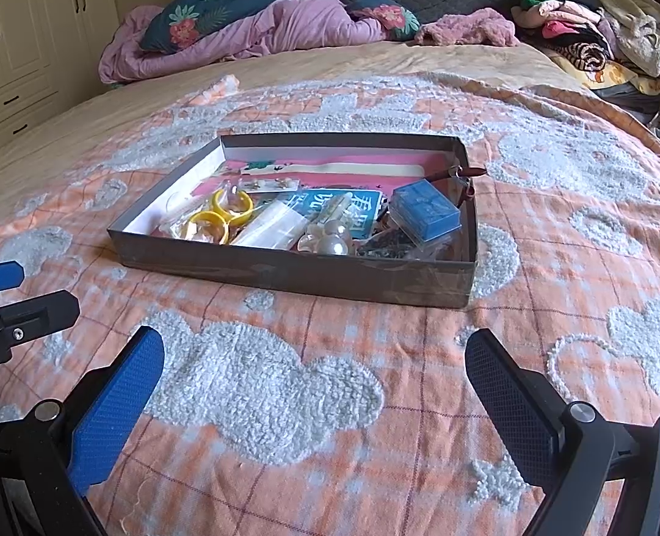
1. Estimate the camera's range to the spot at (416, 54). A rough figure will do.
108 centimeters
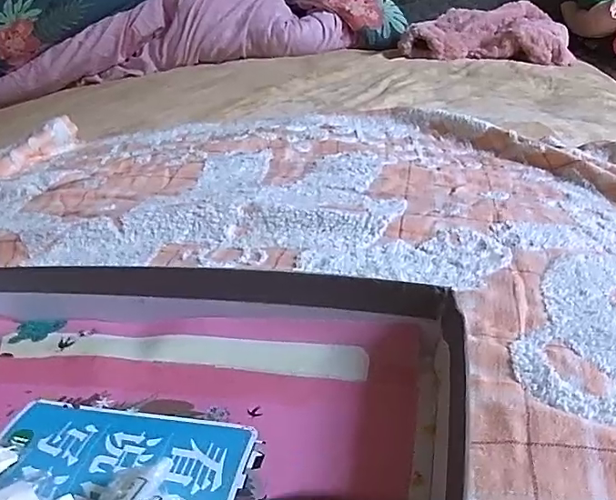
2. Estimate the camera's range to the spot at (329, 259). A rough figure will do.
37 centimeters
